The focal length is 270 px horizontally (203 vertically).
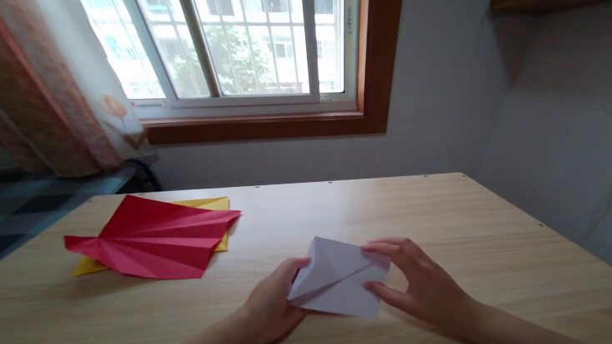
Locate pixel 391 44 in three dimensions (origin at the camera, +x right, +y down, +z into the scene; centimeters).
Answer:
(30.2, -58.4, 96.9)

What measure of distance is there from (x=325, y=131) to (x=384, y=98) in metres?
0.295

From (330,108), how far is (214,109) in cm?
44.7

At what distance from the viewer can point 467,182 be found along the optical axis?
0.597m

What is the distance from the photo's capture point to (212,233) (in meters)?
0.467

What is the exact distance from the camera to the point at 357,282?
0.293 m

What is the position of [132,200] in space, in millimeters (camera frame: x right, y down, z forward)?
(-313, 73, 526)

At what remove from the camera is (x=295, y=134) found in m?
1.196

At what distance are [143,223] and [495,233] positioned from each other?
621mm

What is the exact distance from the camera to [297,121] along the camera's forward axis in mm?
1159

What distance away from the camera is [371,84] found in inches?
40.94

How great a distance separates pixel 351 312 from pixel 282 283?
0.317ft

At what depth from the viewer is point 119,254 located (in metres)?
0.421

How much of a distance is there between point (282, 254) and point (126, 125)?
90.1 cm

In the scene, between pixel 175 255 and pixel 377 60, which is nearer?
pixel 175 255

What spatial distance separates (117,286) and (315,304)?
271 millimetres

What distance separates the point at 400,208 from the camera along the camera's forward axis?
0.518 m

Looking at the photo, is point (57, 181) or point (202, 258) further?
point (57, 181)

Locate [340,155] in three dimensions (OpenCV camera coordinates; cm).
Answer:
(16.5, -10.0, 124.6)

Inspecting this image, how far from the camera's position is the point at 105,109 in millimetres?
973
